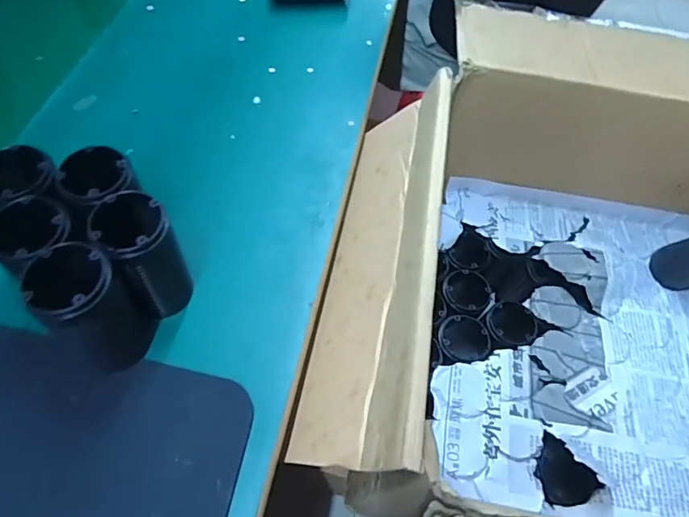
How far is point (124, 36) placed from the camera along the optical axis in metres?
0.580

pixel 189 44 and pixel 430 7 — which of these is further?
pixel 430 7

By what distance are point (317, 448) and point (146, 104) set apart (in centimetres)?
40.8

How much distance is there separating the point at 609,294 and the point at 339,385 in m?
0.353

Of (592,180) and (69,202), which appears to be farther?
(592,180)

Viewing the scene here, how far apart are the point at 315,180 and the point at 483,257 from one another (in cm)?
22.5

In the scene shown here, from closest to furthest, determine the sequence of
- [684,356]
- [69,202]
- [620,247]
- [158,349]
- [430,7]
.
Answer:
1. [69,202]
2. [158,349]
3. [684,356]
4. [620,247]
5. [430,7]

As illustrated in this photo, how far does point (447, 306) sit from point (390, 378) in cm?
22.7

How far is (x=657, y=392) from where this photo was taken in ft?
1.661

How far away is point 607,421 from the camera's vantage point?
0.484 m

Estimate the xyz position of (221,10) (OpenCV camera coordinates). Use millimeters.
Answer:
(-166, -333, 613)

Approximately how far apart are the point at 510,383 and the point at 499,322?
66mm

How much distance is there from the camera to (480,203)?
60.1cm

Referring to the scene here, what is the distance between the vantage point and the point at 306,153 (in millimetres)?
499

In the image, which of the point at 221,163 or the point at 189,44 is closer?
the point at 221,163

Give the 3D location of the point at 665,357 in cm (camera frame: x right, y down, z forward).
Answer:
(33.7, 10.4, 52.8)

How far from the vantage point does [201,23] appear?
599 mm

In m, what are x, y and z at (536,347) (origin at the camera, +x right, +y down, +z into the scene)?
(0.201, 0.093, 0.515)

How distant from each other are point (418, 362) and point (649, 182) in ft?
1.375

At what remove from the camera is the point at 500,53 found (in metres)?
0.514

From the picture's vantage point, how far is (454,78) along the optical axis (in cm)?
45.5

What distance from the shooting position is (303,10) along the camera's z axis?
625 millimetres

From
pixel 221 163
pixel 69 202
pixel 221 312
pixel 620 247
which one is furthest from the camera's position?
pixel 620 247
